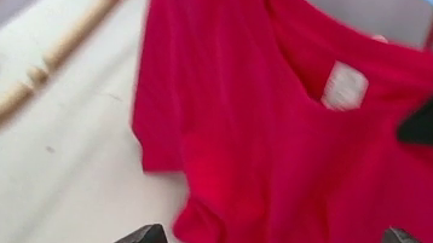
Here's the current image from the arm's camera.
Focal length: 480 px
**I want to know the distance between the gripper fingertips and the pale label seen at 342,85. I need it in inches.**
About 8.4 inches from the pale label seen at 342,85.

